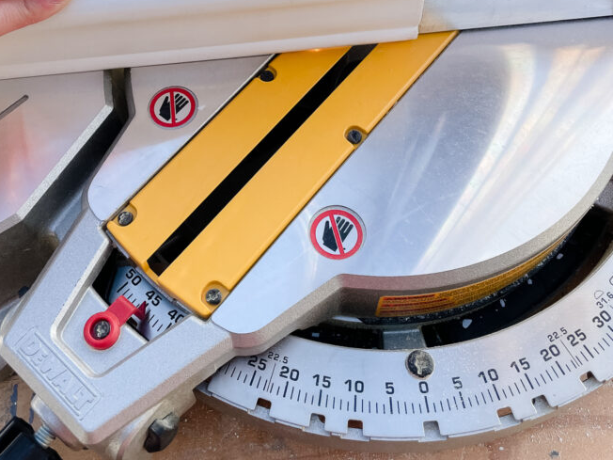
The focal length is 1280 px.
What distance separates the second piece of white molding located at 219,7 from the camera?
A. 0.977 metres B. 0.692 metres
B
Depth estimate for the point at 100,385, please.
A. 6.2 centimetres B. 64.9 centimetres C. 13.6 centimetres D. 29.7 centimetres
B
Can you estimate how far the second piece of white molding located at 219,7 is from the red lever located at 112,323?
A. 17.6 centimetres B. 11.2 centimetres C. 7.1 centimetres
A
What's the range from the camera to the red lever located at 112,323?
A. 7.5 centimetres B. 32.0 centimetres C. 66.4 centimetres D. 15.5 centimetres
C
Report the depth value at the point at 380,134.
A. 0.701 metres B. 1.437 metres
A
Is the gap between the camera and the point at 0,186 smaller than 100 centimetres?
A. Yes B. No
A
